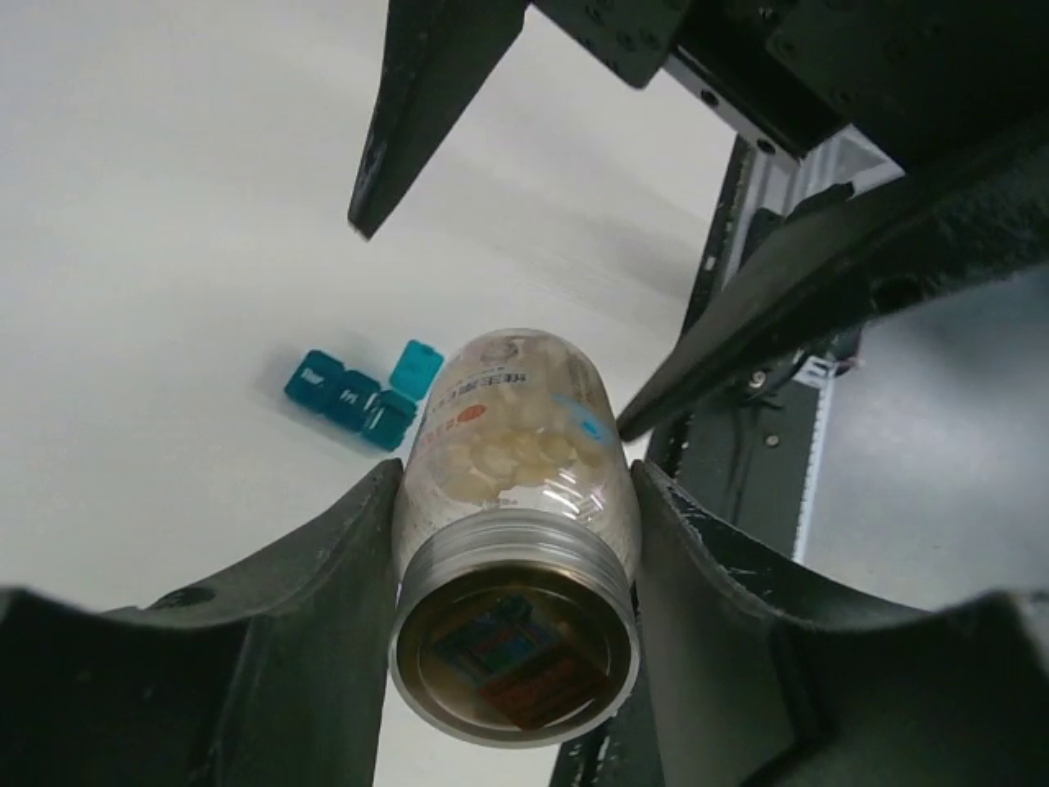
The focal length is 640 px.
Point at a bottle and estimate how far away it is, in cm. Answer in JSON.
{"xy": [515, 651], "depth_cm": 10.6}
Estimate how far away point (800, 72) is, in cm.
13.0
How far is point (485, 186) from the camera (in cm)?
55.5
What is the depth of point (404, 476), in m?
0.132
